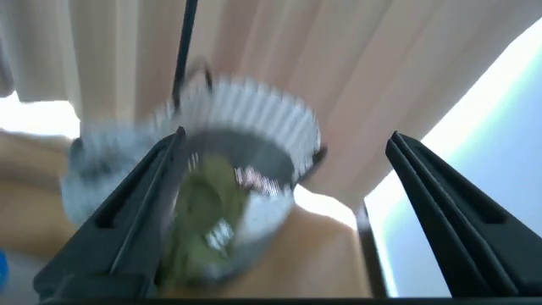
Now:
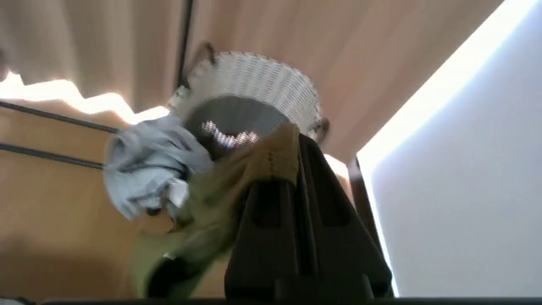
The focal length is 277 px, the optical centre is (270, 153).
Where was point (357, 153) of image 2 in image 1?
[365, 198]
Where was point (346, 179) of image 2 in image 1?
[354, 228]
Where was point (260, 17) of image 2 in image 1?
[262, 48]
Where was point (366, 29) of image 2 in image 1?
[369, 63]
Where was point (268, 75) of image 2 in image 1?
[267, 106]
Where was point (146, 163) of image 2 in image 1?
[111, 169]
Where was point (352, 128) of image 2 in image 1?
[358, 170]
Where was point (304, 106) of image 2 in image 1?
[304, 138]
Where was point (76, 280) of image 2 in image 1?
out of view
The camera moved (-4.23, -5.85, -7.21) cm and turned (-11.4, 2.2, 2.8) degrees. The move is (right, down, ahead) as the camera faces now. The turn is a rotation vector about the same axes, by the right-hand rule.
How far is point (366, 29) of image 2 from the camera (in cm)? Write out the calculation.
Match in image 1: (369, 63)
Lens distortion: small
Without the rotation = (369, 63) rotated by (11.4, -2.2, -2.8) degrees = (359, -6)
Disparity in y = -6 - 29 = -35 px
Pixels from centre = -6 - 153 = -159 px
Depth = (focal length · move down - pixels from centre · move ahead) / disparity = (277 · (-5.85) - (-159) · (-7.21)) / (-35) = (-1620.45 - 1146.39) / (-35) = -2766.84 / (-35) = 79.1 cm
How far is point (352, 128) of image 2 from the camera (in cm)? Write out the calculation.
Match in image 1: (358, 170)
Lens distortion: small
Without the rotation = (358, 170) rotated by (11.4, -2.2, -2.8) degrees = (347, 111)
Disparity in y = 111 - 128 = -17 px
Pixels from centre = 111 - 153 = -42 px
Depth = (focal length · move down - pixels from centre · move ahead) / disparity = (277 · (-5.85) - (-42) · (-7.21)) / (-17) = (-1620.45 - 302.82) / (-17) = -1923.27 / (-17) = 113.1 cm
